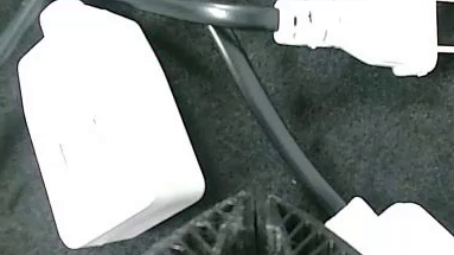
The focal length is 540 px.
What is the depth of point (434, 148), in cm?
13.2
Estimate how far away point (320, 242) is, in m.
0.11
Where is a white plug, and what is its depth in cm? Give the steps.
Location: (115, 155)
Edge pixels: (32, 140), (171, 93)
Size in the image = sqrt((171 - 32)**2 + (140 - 93)**2) = 147 px
Physical size ~ 3.1 cm
Distance from the camera = focal length * physical size / size in the image = 540 * 3.1 / 147 = 11.4 cm
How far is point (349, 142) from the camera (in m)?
0.13
